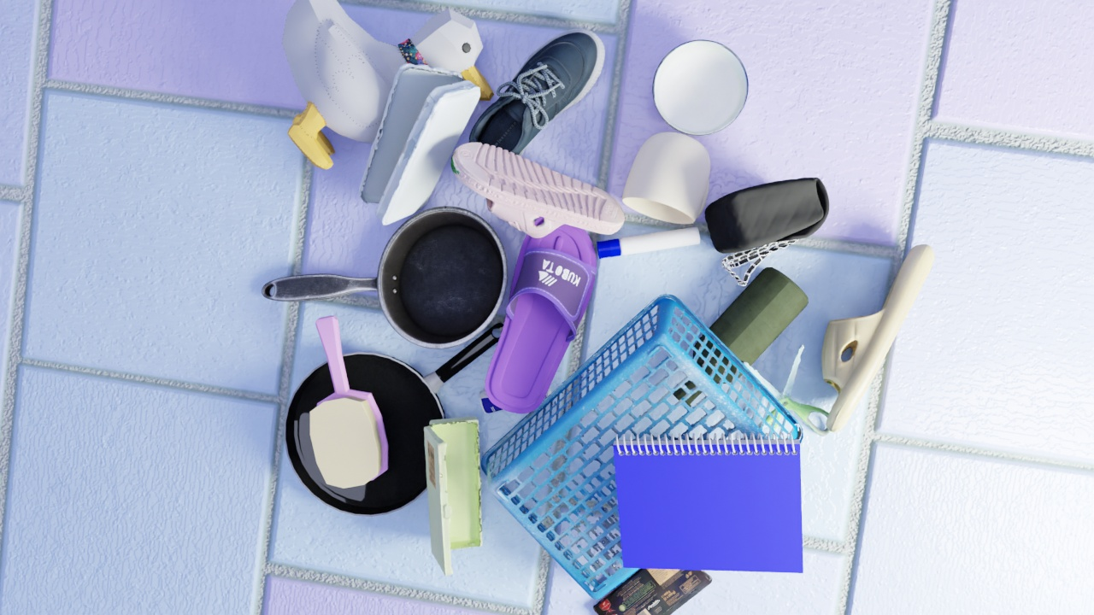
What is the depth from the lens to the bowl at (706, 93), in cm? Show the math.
Opposite edges: (700, 39), (700, 135)
True size parallel to the image plane ~ 12.3 cm
Apparent size = 135 - 39 = 96 px
Focal length ~ 780 px
Distance from the camera = focal length * true size / apparent size = 780 * 12.3 / 96 = 99.9 cm
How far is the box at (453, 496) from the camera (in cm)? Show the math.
Opposite edges: (441, 419), (450, 575)
True size parallel to the image plane ~ 20.6 cm
Apparent size = sqrt((450 - 441)**2 + (575 - 419)**2) = 156 px
Distance from the camera = focal length * true size / apparent size = 780 * 20.6 / 156 = 103.0 cm
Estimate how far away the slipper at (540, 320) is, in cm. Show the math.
Opposite edges: (569, 225), (519, 414)
True size parallel to the image plane ~ 24.9 cm
Apparent size = sqrt((569 - 519)**2 + (414 - 225)**2) = 196 px
Distance from the camera = focal length * true size / apparent size = 780 * 24.9 / 196 = 99.1 cm
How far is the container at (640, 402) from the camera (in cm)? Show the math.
Opposite edges: (536, 541), (737, 359)
True size parallel to the image plane ~ 34.2 cm
Apparent size = sqrt((737 - 536)**2 + (541 - 359)**2) = 271 px
Distance from the camera = focal length * true size / apparent size = 780 * 34.2 / 271 = 98.4 cm
